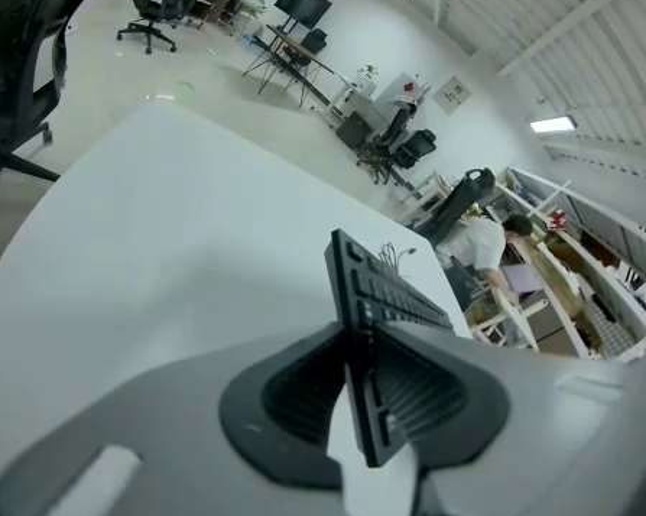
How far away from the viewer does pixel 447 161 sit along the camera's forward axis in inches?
130.01

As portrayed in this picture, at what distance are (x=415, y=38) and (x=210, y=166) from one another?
4.66m

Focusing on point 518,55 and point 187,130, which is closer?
point 187,130

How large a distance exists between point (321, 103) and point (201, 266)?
4458 millimetres

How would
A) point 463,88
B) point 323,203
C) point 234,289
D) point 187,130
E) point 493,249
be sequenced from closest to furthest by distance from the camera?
point 234,289
point 187,130
point 323,203
point 493,249
point 463,88

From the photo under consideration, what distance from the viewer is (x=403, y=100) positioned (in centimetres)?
222.2

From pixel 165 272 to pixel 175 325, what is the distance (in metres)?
0.05

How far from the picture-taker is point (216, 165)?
0.29 m

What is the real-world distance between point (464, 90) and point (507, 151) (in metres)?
1.38

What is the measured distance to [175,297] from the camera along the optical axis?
0.626ft

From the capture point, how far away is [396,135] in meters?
2.48

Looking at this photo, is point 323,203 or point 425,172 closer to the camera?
point 323,203

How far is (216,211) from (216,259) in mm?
66

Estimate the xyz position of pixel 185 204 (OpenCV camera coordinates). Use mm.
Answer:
(-164, -58, 236)

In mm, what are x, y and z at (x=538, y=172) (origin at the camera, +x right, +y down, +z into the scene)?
(4031, -1441, 2751)

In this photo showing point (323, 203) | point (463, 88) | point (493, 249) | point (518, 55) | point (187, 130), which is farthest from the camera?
point (463, 88)

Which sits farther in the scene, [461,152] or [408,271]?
[461,152]

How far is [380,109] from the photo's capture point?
3040 millimetres

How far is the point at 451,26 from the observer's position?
2105 millimetres

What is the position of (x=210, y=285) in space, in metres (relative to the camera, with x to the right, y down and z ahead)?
(-0.115, 0.030, 0.217)

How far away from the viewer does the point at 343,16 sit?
2.63 m

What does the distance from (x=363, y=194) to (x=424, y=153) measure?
1744 mm

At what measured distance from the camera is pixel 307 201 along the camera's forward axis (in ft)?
1.26
